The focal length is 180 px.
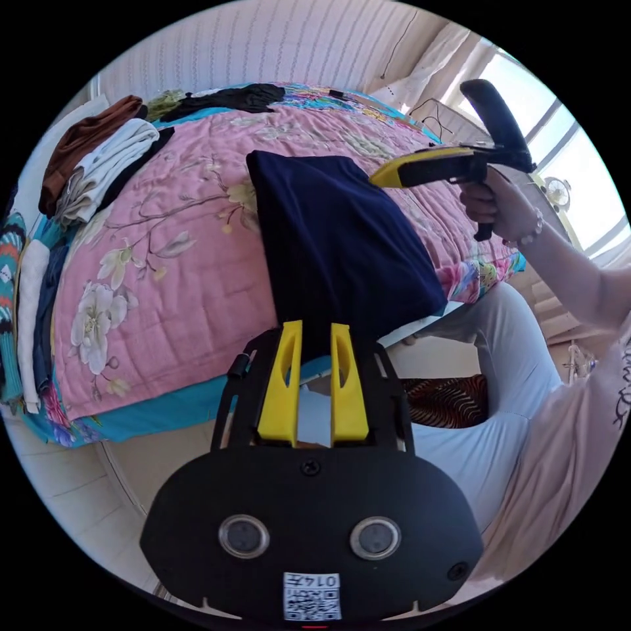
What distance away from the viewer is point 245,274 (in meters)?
0.20

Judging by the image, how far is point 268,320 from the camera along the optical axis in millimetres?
196

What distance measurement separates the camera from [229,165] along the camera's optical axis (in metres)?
0.23

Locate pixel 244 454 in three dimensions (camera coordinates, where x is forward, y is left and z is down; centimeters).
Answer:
(4.7, 2.4, 4.2)

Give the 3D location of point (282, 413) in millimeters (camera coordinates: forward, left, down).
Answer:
(66, 14, 36)

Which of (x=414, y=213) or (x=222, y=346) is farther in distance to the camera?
(x=414, y=213)

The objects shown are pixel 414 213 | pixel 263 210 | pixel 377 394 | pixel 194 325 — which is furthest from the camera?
pixel 414 213

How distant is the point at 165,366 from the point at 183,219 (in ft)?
0.64

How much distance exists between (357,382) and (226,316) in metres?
0.16

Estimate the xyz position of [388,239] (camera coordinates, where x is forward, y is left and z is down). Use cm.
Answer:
(23.8, -9.9, -11.6)

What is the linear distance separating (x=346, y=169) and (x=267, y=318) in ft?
1.01

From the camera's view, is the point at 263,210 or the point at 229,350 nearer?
the point at 229,350

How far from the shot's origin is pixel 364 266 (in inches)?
8.62

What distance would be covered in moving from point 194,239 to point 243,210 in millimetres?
79

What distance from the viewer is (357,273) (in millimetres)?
215

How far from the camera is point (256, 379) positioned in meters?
0.08

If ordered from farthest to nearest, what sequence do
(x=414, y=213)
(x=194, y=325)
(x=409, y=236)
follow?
(x=414, y=213)
(x=409, y=236)
(x=194, y=325)

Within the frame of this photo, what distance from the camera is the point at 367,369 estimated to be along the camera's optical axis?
0.09 m

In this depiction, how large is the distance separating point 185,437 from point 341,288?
857mm

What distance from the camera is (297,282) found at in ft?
0.65

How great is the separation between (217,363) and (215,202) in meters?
0.22

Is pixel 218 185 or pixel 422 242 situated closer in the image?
pixel 218 185

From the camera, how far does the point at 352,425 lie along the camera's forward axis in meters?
0.06
